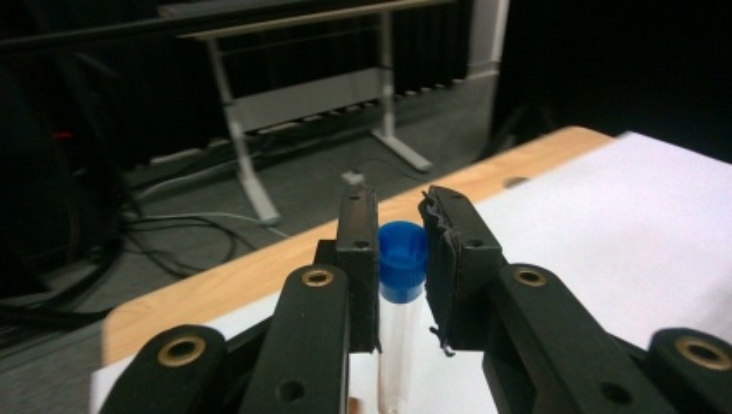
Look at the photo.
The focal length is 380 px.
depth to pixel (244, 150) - 1.65m.
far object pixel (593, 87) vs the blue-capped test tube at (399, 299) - Pixel (593, 87).
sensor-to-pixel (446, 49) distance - 2.44m.
